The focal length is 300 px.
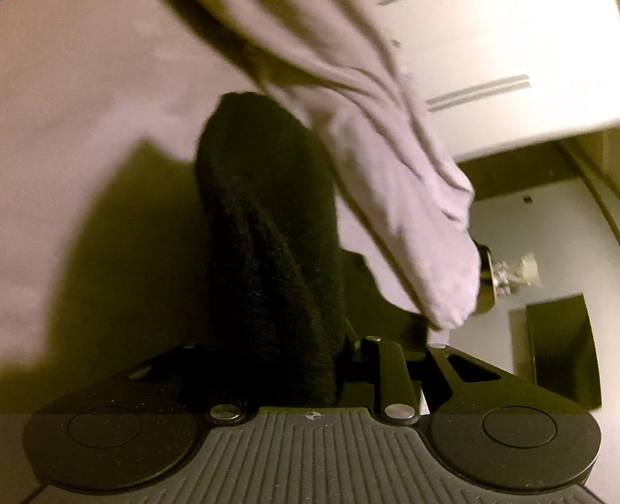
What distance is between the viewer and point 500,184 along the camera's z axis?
2910 millimetres

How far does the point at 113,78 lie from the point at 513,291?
2770 mm

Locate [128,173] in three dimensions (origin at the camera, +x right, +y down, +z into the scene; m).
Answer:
(-0.138, -0.060, 0.191)

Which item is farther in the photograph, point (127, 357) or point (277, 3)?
point (277, 3)

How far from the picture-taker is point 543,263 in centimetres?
206.0

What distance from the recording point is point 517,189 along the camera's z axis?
2.710 metres

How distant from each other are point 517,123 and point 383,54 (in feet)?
6.152

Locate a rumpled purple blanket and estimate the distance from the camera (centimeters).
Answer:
[390, 183], 48.2 centimeters

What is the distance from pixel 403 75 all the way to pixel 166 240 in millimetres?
654

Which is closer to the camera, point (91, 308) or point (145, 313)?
point (91, 308)

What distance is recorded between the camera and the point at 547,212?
230.6 cm

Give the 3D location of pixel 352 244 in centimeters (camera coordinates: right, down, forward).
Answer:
(6.8, -1.3, 47.6)

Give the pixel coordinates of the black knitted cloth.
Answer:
[268, 239]

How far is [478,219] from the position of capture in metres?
2.819

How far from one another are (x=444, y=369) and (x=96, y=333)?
0.175m

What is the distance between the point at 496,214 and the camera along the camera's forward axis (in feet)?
8.876

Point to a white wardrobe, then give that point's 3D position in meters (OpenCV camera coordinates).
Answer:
[488, 53], at (1.129, -1.262, 1.303)

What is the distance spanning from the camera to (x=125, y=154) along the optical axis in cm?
19.0

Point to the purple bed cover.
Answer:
(74, 151)

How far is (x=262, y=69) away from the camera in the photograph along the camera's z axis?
35.3cm

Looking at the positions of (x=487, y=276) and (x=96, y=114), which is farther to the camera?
(x=487, y=276)
